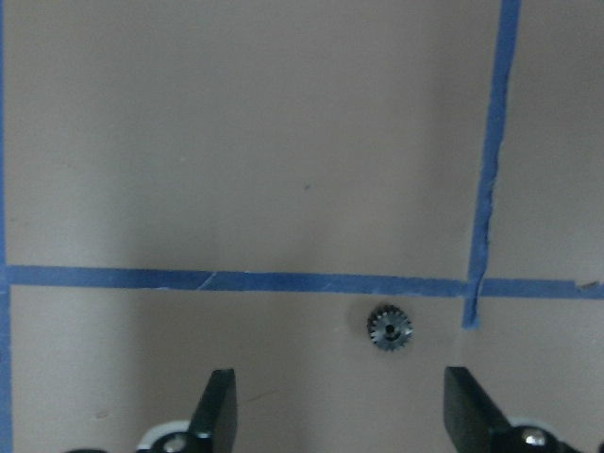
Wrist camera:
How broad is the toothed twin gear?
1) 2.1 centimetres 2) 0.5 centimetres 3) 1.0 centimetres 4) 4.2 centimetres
1)
